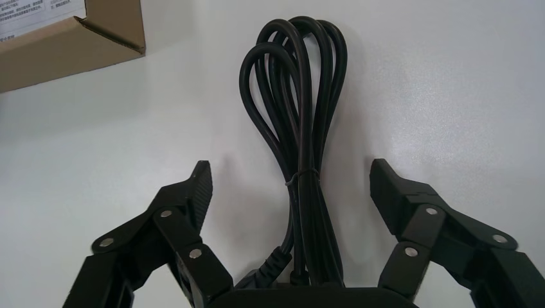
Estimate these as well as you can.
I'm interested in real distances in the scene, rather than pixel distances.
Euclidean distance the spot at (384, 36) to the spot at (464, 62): 5 cm
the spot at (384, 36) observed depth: 18 cm
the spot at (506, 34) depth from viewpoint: 17 cm
